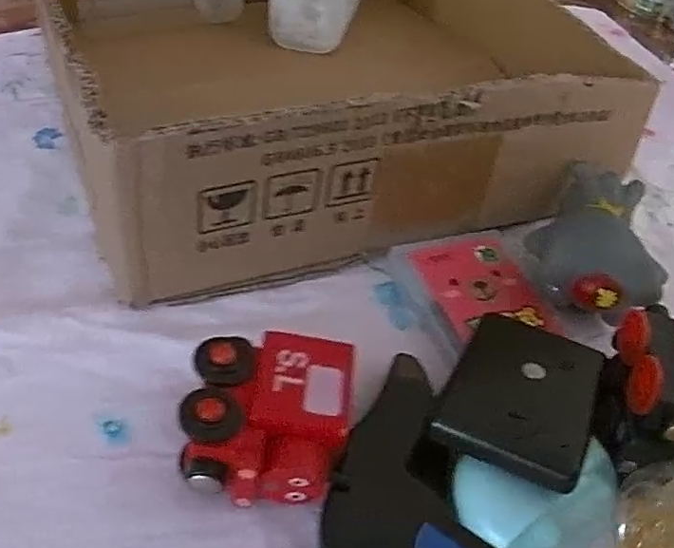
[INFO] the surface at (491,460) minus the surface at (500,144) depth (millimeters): -74
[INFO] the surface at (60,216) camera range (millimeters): 282
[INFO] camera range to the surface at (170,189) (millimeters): 218
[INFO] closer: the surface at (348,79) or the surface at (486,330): surface at (486,330)
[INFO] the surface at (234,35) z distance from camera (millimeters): 400
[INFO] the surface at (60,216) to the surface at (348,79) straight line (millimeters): 174
